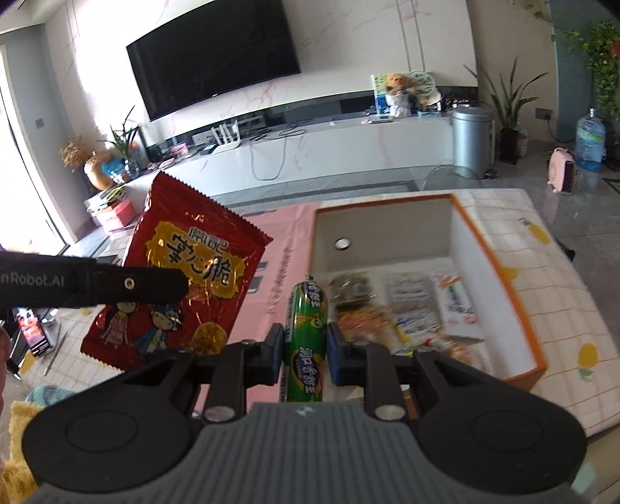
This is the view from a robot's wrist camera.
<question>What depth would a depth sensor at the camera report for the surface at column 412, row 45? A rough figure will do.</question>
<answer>Approximately 1.43 metres</answer>
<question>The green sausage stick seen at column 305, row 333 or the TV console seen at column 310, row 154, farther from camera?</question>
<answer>The TV console</answer>
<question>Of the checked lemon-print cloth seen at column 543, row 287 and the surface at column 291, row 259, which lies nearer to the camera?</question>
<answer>The checked lemon-print cloth seen at column 543, row 287</answer>
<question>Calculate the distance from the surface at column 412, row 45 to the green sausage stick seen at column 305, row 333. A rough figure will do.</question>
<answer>Approximately 2.07 metres</answer>
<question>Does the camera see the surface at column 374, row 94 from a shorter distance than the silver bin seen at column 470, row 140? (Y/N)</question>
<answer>N</answer>
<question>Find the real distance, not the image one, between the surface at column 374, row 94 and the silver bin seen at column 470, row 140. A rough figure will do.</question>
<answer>Approximately 0.75 metres</answer>
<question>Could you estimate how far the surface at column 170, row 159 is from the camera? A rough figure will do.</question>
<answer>Approximately 2.05 metres</answer>
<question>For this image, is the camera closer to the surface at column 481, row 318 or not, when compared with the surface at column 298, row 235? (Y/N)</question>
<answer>Y</answer>
